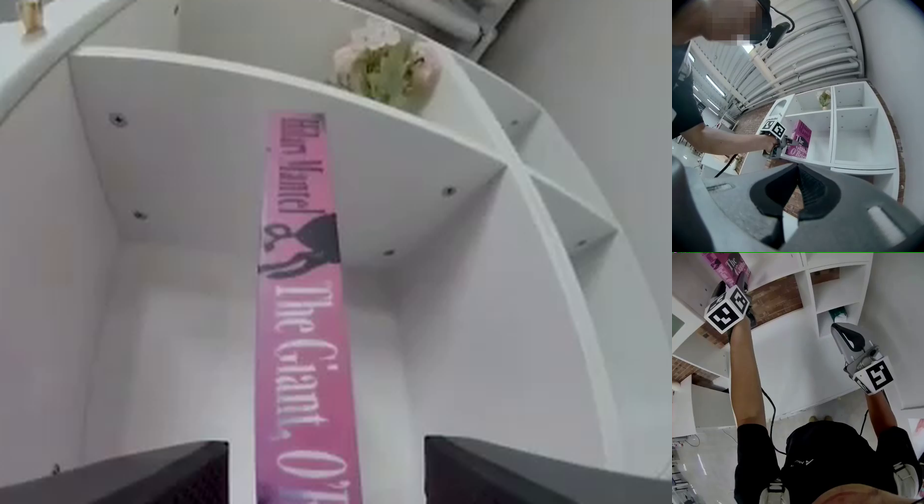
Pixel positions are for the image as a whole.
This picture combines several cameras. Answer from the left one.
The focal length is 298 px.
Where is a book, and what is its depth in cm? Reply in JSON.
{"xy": [306, 373], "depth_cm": 8.3}
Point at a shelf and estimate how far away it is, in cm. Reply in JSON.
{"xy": [169, 90], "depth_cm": 20.1}
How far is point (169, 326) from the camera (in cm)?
33.4
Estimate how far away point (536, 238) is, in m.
0.24
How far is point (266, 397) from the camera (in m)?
0.08
